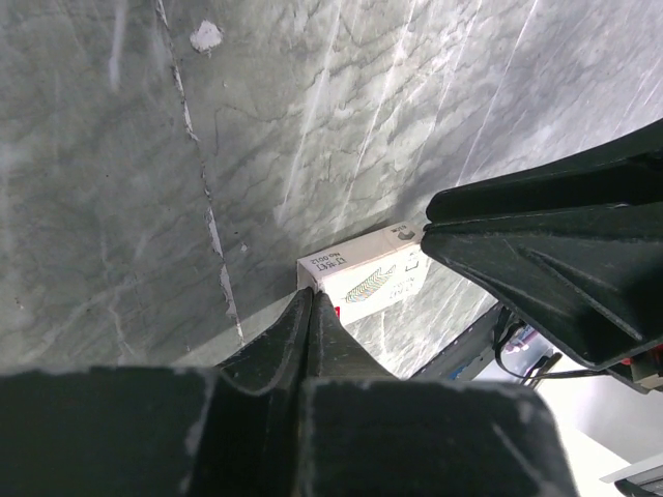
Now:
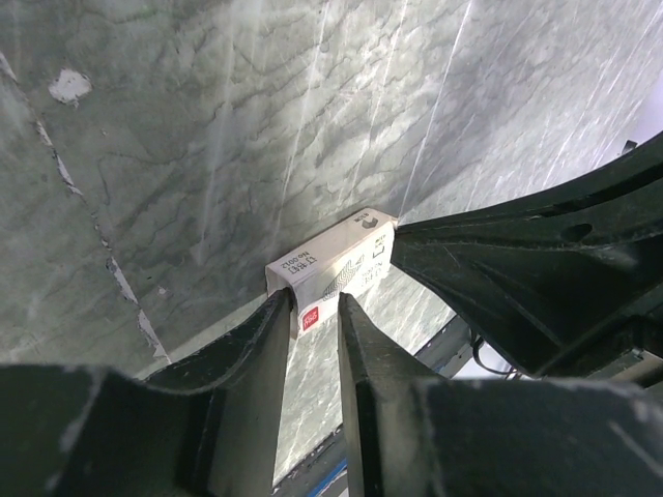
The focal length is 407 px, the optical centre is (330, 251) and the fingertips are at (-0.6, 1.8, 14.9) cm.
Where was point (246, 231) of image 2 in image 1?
[321, 199]
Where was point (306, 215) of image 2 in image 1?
[372, 191]
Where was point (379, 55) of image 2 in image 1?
[455, 40]
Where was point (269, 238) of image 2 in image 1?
[339, 209]
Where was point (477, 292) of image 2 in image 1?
[536, 286]
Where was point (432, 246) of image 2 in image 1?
[489, 239]
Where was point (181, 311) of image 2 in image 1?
[256, 271]
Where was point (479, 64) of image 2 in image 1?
[536, 60]
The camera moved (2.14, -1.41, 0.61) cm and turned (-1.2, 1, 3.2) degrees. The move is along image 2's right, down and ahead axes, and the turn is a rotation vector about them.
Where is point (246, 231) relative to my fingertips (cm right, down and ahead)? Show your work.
Same point in image 1: (321, 199)
Lens distortion: small
Without the rotation = (321, 199) rotated by (1.2, -1, -3.2) degrees = (311, 191)
Parallax in x = 311 - 246 = 65 px
Pixels from centre = 311 - 330 = -19 px
Depth = (focal length · move right - pixels from centre · move ahead) / parallax = (407 · 2.14 - (-19) · 0.61) / 65 = (870.98 - (-11.59)) / 65 = 882.57 / 65 = 13.6 cm
Right of the camera = (x - centre x) · depth / focal length = (246 - 330) · 13.6 / 407 = -2.8 cm
Down from the camera = (y - centre y) · depth / focal length = (231 - 251) · 13.6 / 407 = -0.7 cm
Offset = (right, down, depth) - fingertips = (-2.8, -0.7, 13.6) - (-0.6, 1.8, 14.9) = (-2.2, -2.5, -1.3) cm
Would the fingertips close on that exact spot? no
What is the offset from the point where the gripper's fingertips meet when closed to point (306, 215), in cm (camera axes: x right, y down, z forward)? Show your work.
Same point in image 1: (372, 191)
Lens distortion: small
Without the rotation = (372, 191) rotated by (1.2, -1, -3.2) degrees = (361, 180)
Parallax in x = 361 - 306 = 55 px
Pixels from centre = 361 - 330 = 31 px
Depth = (focal length · move right - pixels from centre · move ahead) / parallax = (407 · 2.14 - 31 · 0.61) / 55 = (870.98 - 18.91) / 55 = 852.07 / 55 = 15.5 cm
Right of the camera = (x - centre x) · depth / focal length = (306 - 330) · 15.5 / 407 = -0.9 cm
Down from the camera = (y - centre y) · depth / focal length = (215 - 251) · 15.5 / 407 = -1.4 cm
Offset = (right, down, depth) - fingertips = (-0.9, -1.4, 15.5) - (-0.6, 1.8, 14.9) = (-0.3, -3.2, 0.6) cm
Would the fingertips close on that exact spot? no
